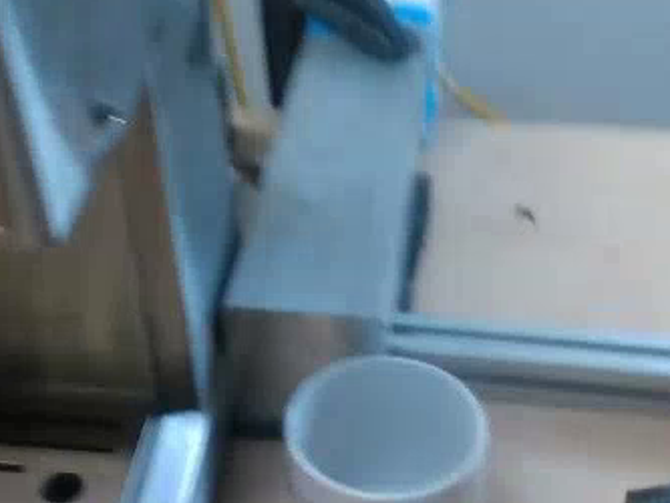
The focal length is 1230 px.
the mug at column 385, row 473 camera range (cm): 55.5
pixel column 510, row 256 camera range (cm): 73.9
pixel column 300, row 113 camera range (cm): 72.1
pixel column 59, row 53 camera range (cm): 37.8
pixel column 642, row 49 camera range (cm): 130.0
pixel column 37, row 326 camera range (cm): 54.9
